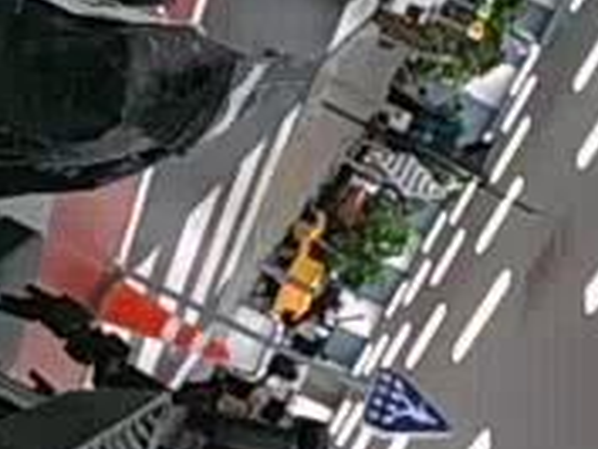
Depth estimate for the spot at [488, 403], please. Answer in m. Number only.
Answer: 5.98
distance from camera to the spot at [576, 362] (m)? Number only.
Answer: 4.45
How big is the depth gap between the spot at [315, 21] and the spot at [190, 197] (m)? Number only.
Answer: 0.89
For the log: distance between the spot at [440, 65] and the spot at [315, 21] (m)? Number only.
Answer: 3.91
Is the spot at [559, 163] at a shallower depth than the spot at [440, 65]? Yes or no?
Answer: yes
Where along the depth axis is the spot at [410, 396], counting from the camera (m)? Number only.
Answer: 4.00
Could you tell me how far apart the spot at [410, 396] and the spot at [488, 403] really are (m)? Number only.
Answer: 2.27
